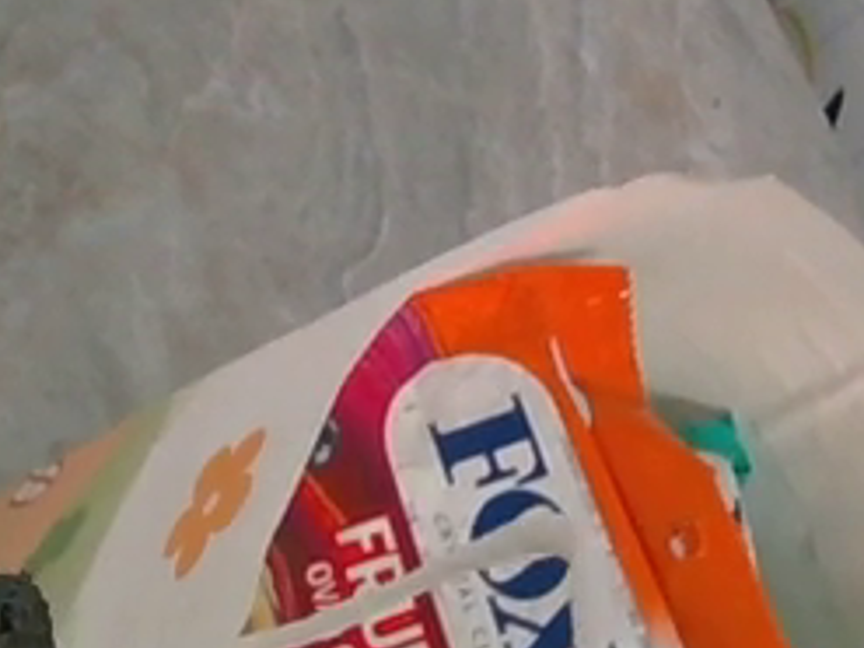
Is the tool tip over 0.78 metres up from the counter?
no

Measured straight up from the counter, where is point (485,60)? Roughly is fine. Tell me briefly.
Measured up from the counter, point (485,60) is at 0.00 metres.

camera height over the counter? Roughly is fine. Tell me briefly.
The camera is 0.43 metres above the counter.

